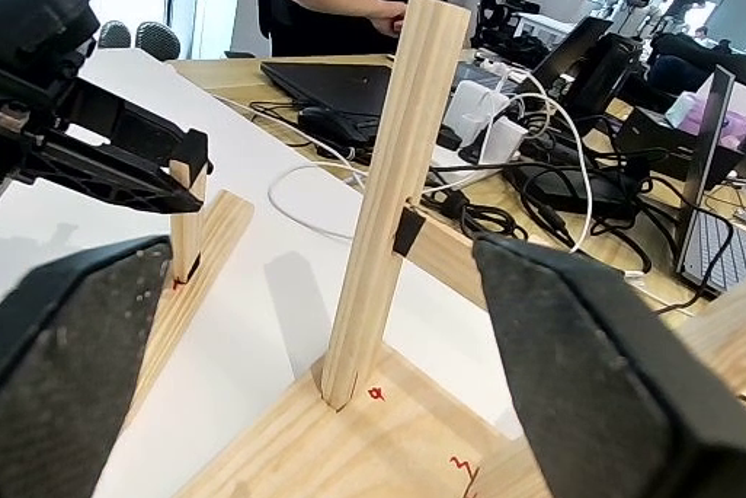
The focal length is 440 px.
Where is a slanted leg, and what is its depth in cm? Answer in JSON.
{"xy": [387, 192], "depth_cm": 21.3}
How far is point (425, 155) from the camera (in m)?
0.215
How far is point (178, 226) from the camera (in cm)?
28.8
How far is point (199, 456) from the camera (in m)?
0.234
